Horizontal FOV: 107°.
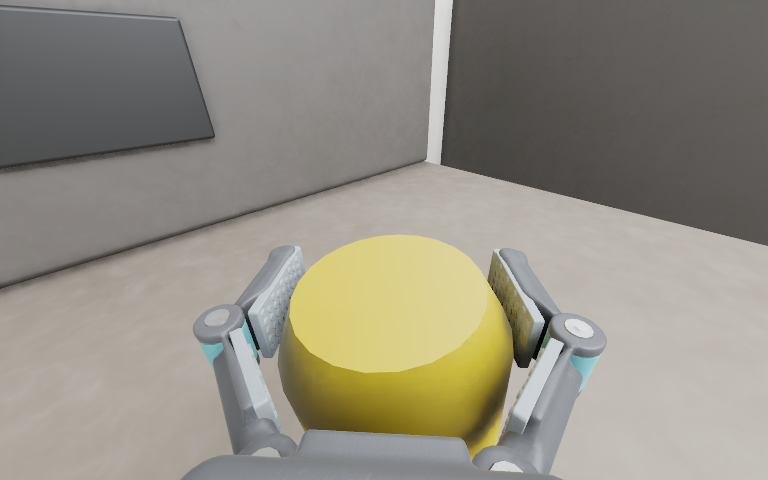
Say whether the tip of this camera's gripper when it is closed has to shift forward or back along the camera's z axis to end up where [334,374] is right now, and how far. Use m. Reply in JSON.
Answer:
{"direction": "back", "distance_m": 0.057}

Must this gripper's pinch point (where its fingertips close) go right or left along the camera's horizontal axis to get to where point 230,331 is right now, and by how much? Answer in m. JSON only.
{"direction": "left", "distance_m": 0.054}

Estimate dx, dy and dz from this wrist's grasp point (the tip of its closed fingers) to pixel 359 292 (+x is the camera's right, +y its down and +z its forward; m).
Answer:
(-0.014, 0.004, -0.033)

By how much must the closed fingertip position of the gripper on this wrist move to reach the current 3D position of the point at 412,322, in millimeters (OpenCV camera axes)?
(4, 10, -47)

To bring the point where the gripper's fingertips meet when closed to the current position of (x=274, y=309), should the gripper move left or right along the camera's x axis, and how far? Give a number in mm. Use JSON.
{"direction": "left", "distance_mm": 47}

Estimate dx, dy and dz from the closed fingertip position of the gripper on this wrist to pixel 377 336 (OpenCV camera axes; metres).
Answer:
(-0.007, 0.014, -0.050)

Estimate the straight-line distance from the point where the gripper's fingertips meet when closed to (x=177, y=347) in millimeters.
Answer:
431

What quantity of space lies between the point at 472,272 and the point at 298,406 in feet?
0.24

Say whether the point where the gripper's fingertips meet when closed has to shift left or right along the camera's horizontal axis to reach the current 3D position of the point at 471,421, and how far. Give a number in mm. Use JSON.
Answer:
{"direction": "right", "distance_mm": 19}

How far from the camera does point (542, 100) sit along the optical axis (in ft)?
3.54

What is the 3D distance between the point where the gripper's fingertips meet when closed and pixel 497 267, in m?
0.04

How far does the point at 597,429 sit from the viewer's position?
0.31 meters

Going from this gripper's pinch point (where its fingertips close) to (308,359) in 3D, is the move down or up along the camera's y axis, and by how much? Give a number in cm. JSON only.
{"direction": "down", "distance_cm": 2.0}

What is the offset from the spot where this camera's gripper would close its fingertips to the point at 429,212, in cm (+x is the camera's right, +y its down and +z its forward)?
(11.8, -8.9, 64.1)

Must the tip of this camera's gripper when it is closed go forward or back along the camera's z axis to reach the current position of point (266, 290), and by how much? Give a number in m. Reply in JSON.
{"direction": "back", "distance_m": 0.028}

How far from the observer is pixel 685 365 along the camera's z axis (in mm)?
368

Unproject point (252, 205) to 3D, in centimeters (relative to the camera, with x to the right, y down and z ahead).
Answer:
(-35.6, -9.3, 77.8)

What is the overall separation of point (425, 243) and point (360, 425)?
7.2 centimetres

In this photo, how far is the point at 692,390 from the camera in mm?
340

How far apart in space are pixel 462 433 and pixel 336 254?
0.08 meters
